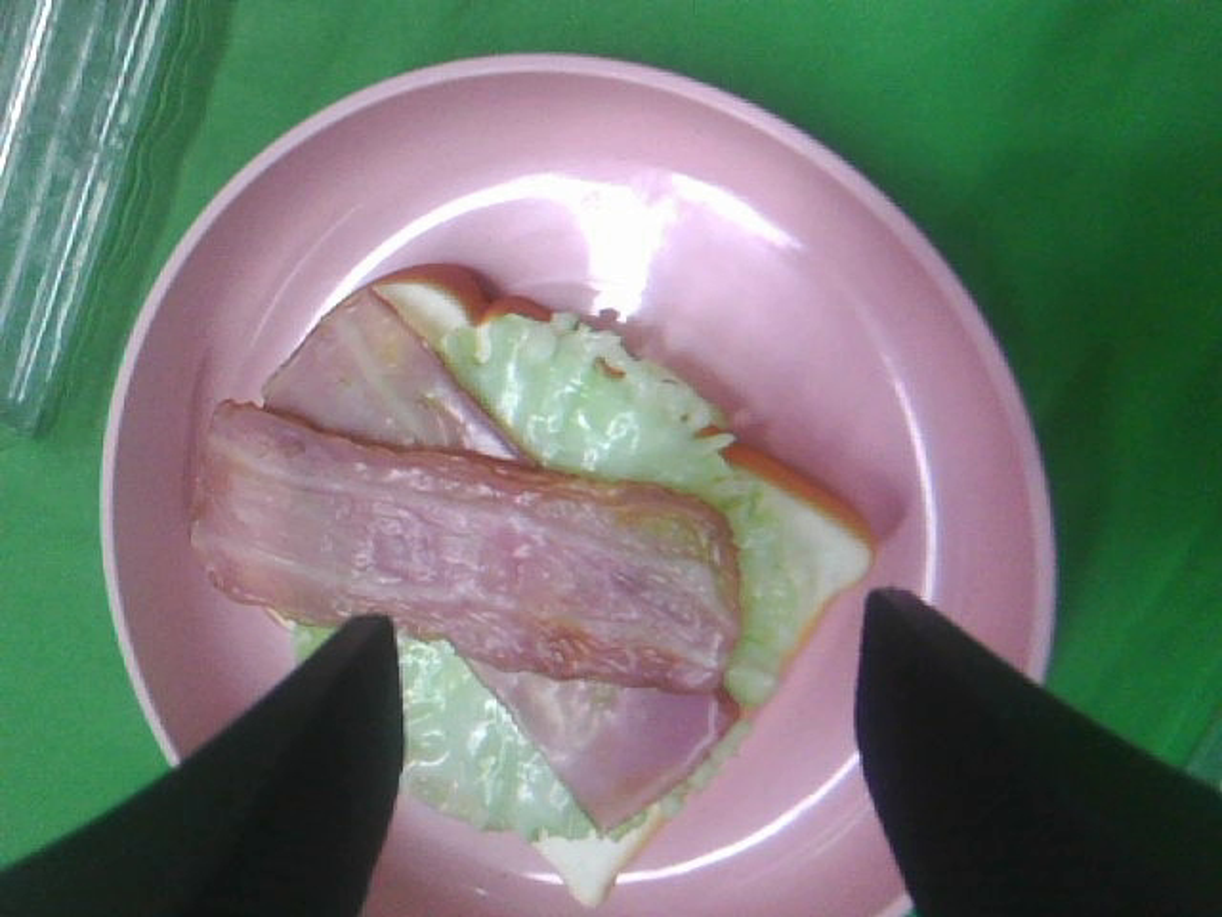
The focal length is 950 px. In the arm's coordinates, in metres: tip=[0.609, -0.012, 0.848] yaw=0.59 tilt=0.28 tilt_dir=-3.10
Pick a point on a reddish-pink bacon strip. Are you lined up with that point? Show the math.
Reddish-pink bacon strip: at (554, 574)
Spot straight below the gripper: (693, 501)
Error right in the image ~ -0.028 m
Error up in the image ~ -0.017 m
Image right, in the arm's axes = (cos(yaw), sin(yaw)) = (cos(0.59), sin(0.59)) = (0.831, 0.556)
Image up, in the arm's axes = (-sin(yaw), cos(yaw)) = (-0.556, 0.831)
Move = error right * image right + error up * image up = -0.028 * (0.831, 0.556) + (-0.017) * (-0.556, 0.831) = (-0.014, -0.030) m
Target = tip + move = (0.609, -0.012) + (-0.014, -0.030) = (0.595, -0.042) m
Distance to move = sqrt((-0.014)**2 + (-0.030)**2) = 0.033 m
Lined up (within 0.02 m)? 0.033 >= 0.02, so no
